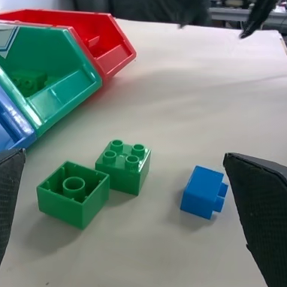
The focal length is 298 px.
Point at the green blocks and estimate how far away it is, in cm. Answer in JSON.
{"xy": [73, 193], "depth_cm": 17.3}
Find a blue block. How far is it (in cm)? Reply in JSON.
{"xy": [204, 191], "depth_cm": 18.0}
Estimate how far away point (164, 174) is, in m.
0.220
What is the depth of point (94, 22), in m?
0.401
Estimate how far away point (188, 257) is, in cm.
15.7
